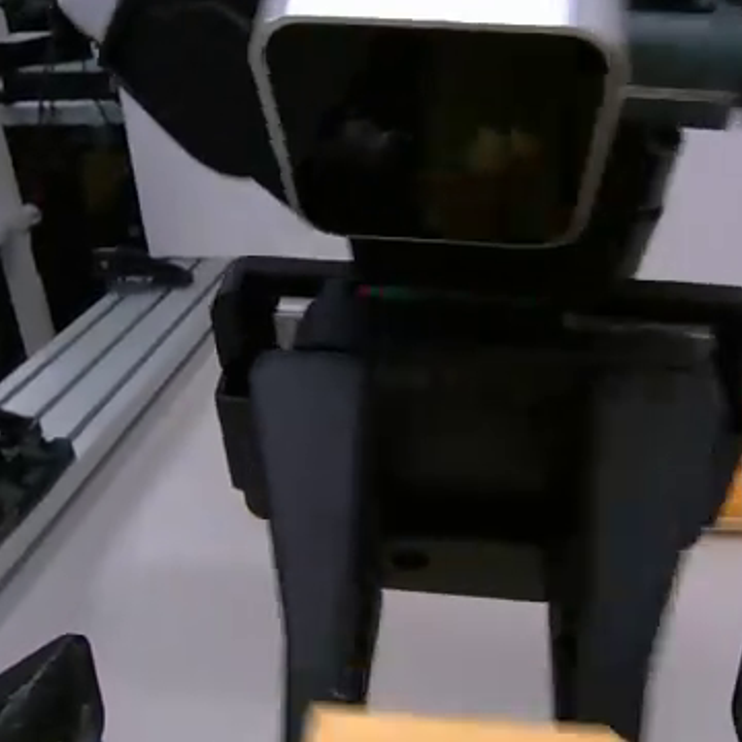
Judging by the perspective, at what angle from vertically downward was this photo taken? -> 63°
